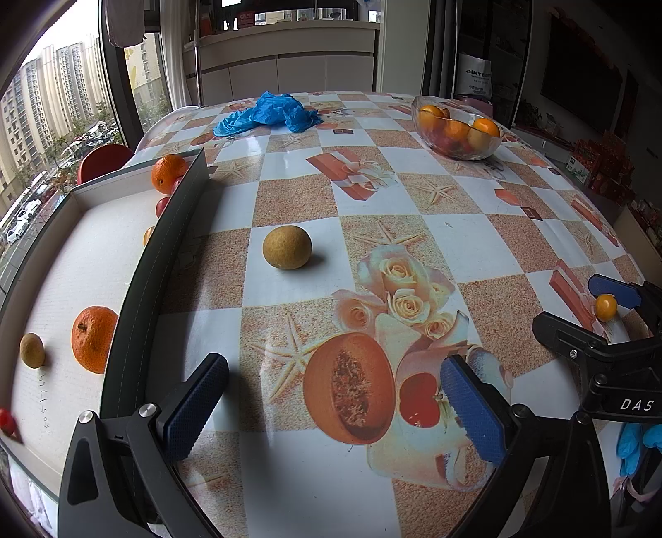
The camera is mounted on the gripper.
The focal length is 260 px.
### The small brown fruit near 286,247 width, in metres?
About 0.027 m.

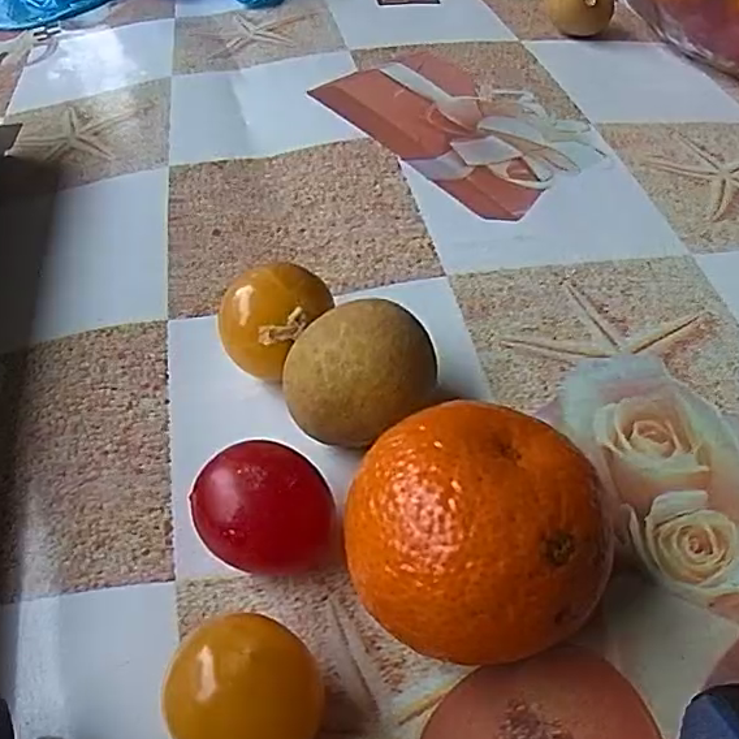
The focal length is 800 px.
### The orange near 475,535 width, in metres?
About 0.035 m.

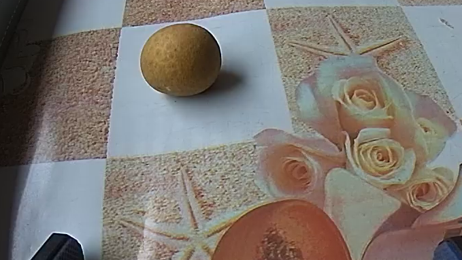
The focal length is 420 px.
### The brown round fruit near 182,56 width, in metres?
About 0.027 m.

